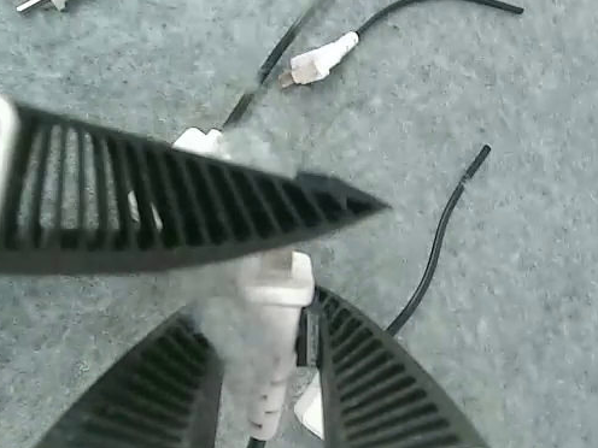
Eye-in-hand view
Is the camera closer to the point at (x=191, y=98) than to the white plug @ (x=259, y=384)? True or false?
False.
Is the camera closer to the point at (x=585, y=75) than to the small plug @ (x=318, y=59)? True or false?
False.
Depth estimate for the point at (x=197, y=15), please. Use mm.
That's 279 mm.
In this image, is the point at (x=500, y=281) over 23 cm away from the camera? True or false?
True.
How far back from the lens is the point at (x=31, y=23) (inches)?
Around 10.1 in.
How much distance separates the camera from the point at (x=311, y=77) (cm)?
About 28.3 cm.
